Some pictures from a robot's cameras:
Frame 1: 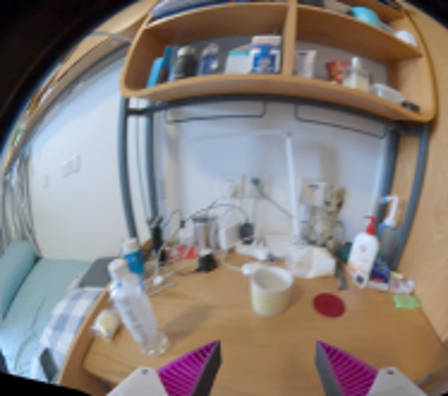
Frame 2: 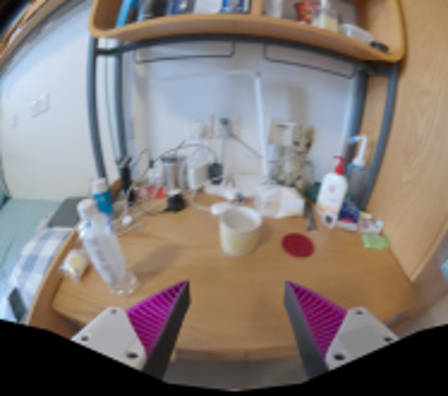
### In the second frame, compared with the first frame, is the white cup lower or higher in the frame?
Higher.

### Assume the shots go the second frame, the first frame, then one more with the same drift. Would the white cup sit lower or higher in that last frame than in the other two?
Lower.

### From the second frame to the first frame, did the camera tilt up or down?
Up.

